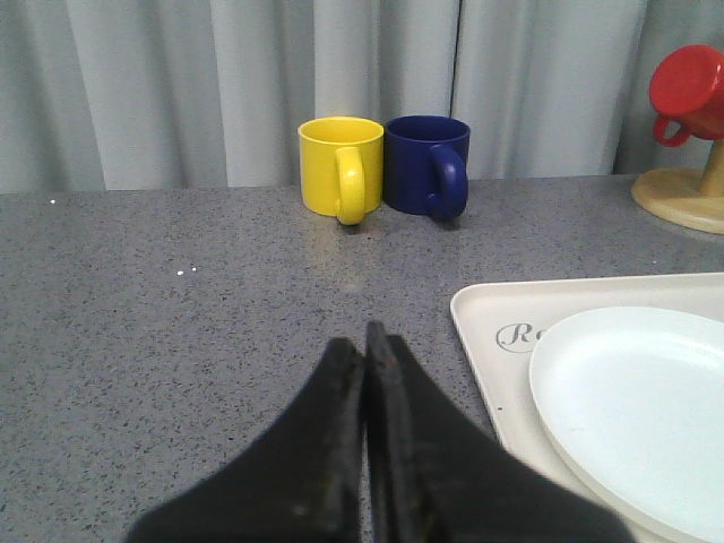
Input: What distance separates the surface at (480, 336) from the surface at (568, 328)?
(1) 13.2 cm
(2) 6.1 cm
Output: (2)
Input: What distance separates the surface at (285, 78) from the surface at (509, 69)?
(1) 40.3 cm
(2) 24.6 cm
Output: (2)
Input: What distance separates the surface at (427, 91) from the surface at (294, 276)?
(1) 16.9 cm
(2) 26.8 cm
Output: (2)
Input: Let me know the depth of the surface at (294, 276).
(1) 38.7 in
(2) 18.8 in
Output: (2)
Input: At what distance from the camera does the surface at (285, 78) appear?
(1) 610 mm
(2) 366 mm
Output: (1)
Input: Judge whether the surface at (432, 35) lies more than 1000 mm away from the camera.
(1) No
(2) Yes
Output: (1)
